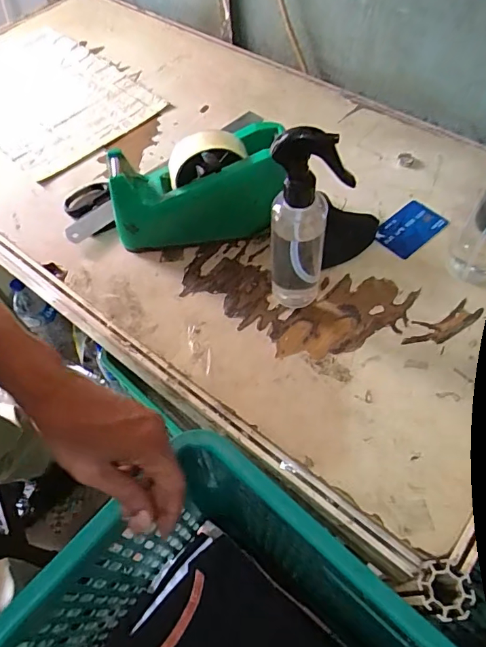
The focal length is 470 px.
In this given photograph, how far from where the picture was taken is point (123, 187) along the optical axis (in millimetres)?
481

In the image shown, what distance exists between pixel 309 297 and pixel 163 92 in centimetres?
43.1

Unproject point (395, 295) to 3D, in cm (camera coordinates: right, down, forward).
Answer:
(16.3, -3.0, 49.8)

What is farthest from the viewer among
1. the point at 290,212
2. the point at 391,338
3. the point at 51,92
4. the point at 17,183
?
the point at 51,92

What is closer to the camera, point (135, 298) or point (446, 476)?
point (446, 476)

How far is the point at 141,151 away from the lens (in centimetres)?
63.9

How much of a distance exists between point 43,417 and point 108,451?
0.165 ft

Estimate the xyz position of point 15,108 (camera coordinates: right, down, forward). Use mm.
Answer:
(-343, -325, 704)

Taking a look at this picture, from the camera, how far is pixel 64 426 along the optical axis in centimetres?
32.0

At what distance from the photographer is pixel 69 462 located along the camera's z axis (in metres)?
0.32

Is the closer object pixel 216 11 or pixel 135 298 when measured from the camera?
pixel 135 298

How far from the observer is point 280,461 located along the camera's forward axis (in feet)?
1.36

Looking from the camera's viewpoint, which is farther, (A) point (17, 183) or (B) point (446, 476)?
(A) point (17, 183)

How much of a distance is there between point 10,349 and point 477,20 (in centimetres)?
61.9

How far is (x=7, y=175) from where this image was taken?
625 mm

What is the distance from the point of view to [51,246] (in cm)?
54.6

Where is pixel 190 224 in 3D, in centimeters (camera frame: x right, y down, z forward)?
(-5.9, -11.0, 52.0)

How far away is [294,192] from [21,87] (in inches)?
22.90

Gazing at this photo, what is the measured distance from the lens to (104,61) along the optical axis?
29.43 inches

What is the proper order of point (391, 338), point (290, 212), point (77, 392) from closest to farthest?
point (77, 392) → point (290, 212) → point (391, 338)

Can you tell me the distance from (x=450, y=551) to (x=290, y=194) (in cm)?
31.5

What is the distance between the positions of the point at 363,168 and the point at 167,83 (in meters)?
0.34

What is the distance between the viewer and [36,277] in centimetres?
54.3
